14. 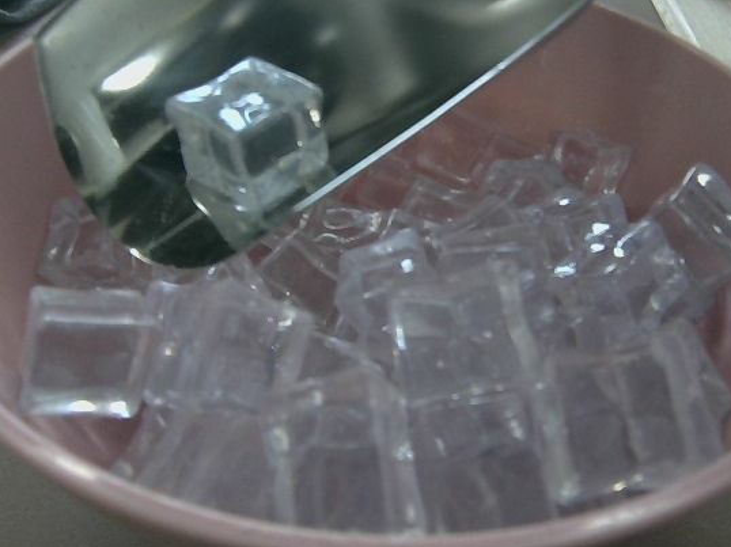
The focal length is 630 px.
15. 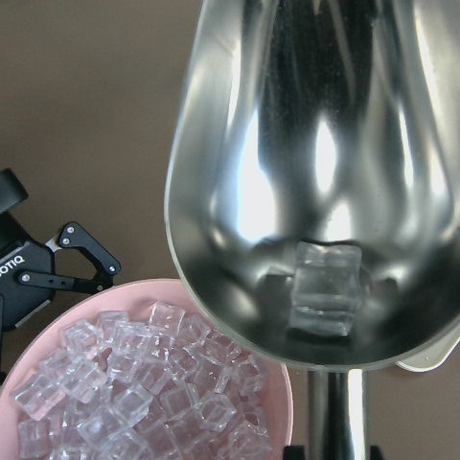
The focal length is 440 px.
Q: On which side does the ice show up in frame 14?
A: left
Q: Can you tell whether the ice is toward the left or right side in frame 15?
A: right
